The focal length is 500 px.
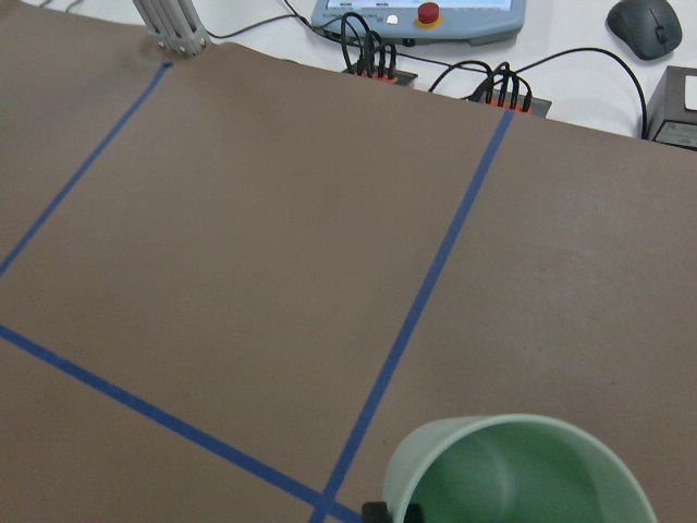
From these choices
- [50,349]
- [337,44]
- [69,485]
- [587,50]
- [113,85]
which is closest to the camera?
[69,485]

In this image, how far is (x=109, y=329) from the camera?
0.45 metres

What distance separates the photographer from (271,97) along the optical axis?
0.55 meters

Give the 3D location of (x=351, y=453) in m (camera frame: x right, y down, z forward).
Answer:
(0.002, 0.144, 0.372)

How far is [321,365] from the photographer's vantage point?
40.6 centimetres

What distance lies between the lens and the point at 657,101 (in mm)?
548

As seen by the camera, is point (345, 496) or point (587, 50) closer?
point (345, 496)

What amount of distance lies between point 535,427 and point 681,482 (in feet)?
0.70

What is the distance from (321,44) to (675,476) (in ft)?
2.19

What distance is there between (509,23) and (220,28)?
0.44 metres

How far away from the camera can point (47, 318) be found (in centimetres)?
46.3

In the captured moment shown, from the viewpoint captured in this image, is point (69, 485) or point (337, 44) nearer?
point (69, 485)

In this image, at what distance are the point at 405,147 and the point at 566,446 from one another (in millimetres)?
352

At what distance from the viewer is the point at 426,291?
0.42 m

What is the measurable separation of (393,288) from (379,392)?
0.292ft

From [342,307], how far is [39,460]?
0.27 meters

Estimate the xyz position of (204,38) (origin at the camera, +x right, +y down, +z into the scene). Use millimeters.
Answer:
(-171, -261, 592)

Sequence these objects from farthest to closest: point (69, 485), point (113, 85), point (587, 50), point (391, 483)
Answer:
point (587, 50)
point (113, 85)
point (69, 485)
point (391, 483)

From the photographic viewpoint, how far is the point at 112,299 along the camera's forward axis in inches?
18.22

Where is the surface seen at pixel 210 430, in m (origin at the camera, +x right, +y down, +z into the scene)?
(-0.108, 0.134, 0.394)

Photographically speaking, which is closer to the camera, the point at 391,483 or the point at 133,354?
the point at 391,483

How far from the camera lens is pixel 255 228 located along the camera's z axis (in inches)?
18.77

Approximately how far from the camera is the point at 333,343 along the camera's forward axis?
0.41 meters
